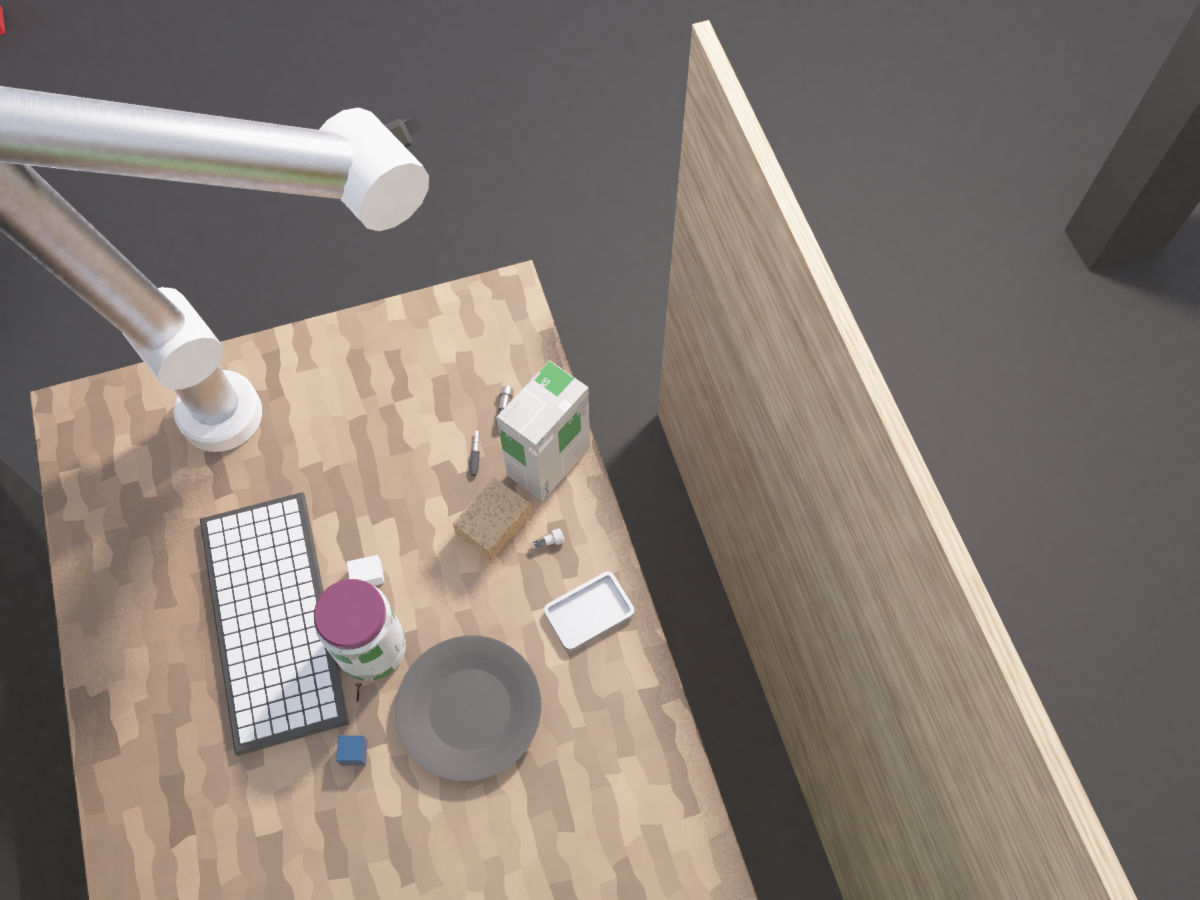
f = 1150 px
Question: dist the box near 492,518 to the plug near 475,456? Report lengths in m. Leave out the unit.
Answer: 0.10

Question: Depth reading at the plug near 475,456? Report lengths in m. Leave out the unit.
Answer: 1.47

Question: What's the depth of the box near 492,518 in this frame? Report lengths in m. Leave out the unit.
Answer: 1.40

